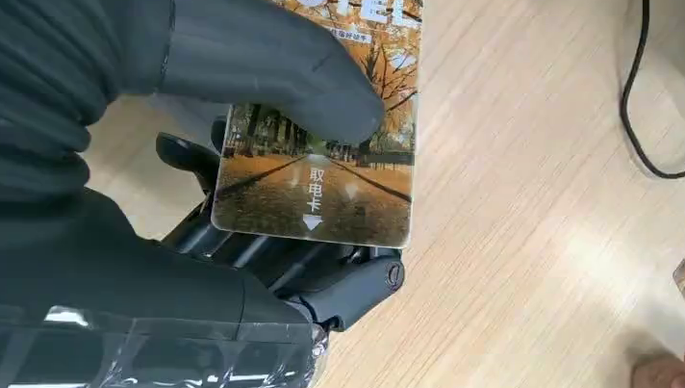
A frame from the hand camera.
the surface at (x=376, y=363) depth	261 millimetres.
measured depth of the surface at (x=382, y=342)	258 millimetres.
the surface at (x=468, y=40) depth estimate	237 millimetres.
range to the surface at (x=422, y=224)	249 millimetres.
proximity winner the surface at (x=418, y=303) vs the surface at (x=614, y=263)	The surface at (x=418, y=303).
